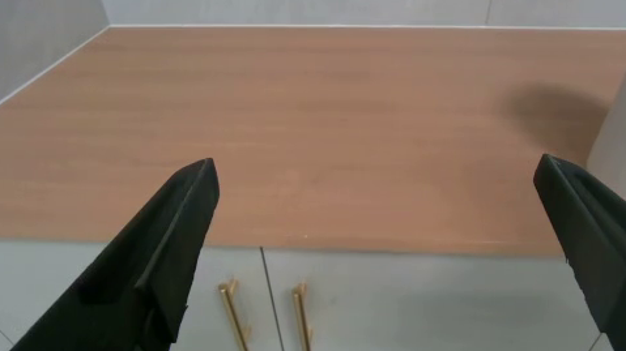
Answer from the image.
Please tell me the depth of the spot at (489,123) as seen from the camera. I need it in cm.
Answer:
58.8 cm
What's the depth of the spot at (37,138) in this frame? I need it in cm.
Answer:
60.8 cm
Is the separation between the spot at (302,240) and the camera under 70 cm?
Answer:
yes
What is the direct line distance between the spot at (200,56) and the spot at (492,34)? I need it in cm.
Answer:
58.8 cm
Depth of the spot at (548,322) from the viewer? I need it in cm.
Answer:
49.8 cm
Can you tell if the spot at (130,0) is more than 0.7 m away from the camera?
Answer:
yes
